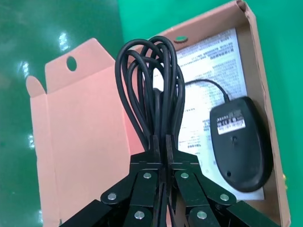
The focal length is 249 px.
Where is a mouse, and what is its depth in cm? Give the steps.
Position in the image: (240, 144)
Edge pixels: (231, 99), (252, 191)
Apparent size = √((252 - 231)² + (191 - 99)²) = 94 px
True size ≈ 10.1 cm
Distance from the camera = focal length · true size / apparent size = 249 · 10.1 / 94 = 26.8 cm
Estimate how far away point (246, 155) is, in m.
0.256
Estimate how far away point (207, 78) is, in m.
0.311
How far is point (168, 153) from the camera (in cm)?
14.7
